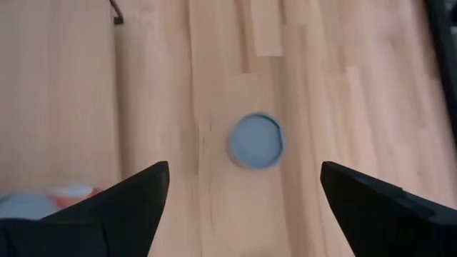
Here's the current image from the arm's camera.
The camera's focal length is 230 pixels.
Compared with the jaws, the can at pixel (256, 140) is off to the right.
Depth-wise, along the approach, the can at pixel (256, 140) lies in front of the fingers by 0.198 m.
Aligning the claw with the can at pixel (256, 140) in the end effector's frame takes 0.030 m to the right and 0.070 m down.
